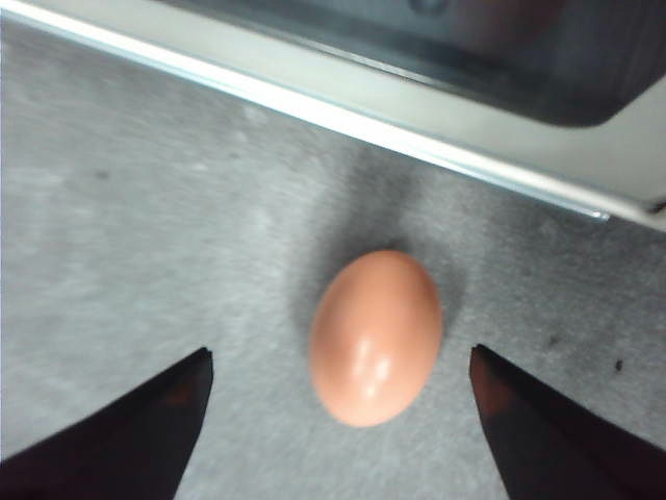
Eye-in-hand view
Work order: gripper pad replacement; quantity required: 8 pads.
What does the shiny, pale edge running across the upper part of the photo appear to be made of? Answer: It appears to be made of metal.
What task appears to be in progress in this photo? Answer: Picking up an egg
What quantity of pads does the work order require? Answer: The work order requires 8 pads.
For a two-finger grasp, how wide is the egg near (375, 336)? Answer: ~4.4 cm
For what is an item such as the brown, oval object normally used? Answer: Cooking and eating
